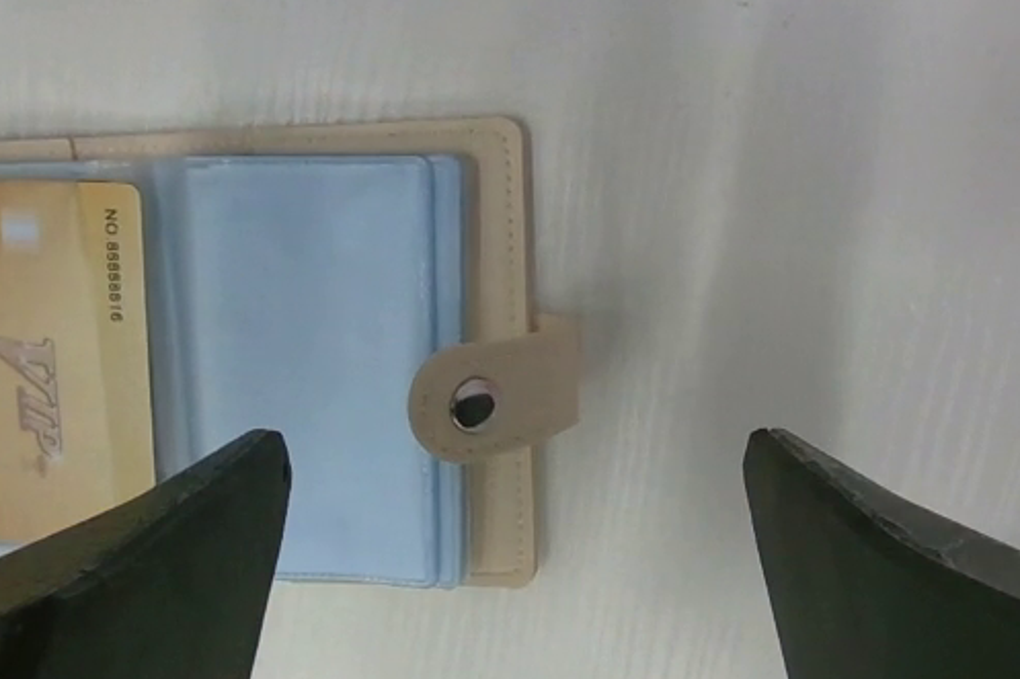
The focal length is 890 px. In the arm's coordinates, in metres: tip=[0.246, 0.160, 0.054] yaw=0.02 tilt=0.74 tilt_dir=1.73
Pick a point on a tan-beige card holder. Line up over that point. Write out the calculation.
Tan-beige card holder: at (481, 382)
Going straight down, the gripper lands at: (541, 389)
Error right in the picture ≈ -0.013 m
Error up in the picture ≈ 0.002 m
Picture right, in the arm's axes = (cos(yaw), sin(yaw)) = (cos(0.02), sin(0.02)) = (1.000, 0.020)
Picture up, in the arm's axes = (-sin(yaw), cos(yaw)) = (-0.020, 1.000)
Move = error right × picture right + error up × picture up = -0.013 × (1.000, 0.020) + 0.002 × (-0.020, 1.000) = (-0.013, 0.002) m
New position = tip + move = (0.246, 0.160) + (-0.013, 0.002) = (0.233, 0.162) m
Length of the move = √((-0.013)² + 0.002²) = 0.013 m
Already lined up (within 0.02 m)? 0.013 < 0.02, so yes
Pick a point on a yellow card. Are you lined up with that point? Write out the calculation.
Yellow card: at (29, 269)
Going straight down, the gripper lands at: (541, 389)
Error right in the picture ≈ -0.118 m
Error up in the picture ≈ 0.025 m
Picture right, in the arm's axes = (cos(yaw), sin(yaw)) = (cos(0.02), sin(0.02)) = (1.000, 0.020)
Picture up, in the arm's axes = (-sin(yaw), cos(yaw)) = (-0.020, 1.000)
Move = error right × picture right + error up × picture up = -0.118 × (1.000, 0.020) + 0.025 × (-0.020, 1.000) = (-0.118, 0.023) m
New position = tip + move = (0.246, 0.160) + (-0.118, 0.023) = (0.128, 0.183) m
Length of the move = √((-0.118)² + 0.023²) = 0.120 m
Lined up (within 0.02 m)? 0.120 ≥ 0.02, so no
